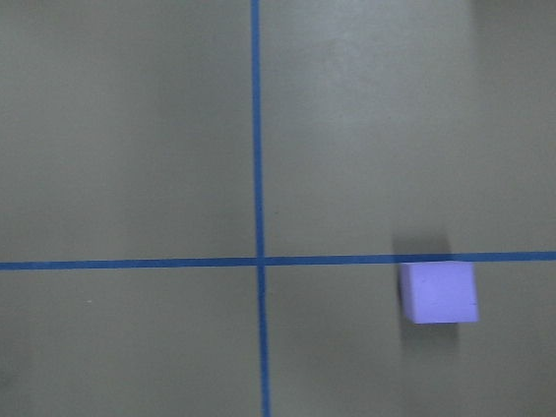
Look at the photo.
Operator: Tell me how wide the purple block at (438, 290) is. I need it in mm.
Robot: 75
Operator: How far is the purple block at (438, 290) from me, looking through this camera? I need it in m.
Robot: 0.460
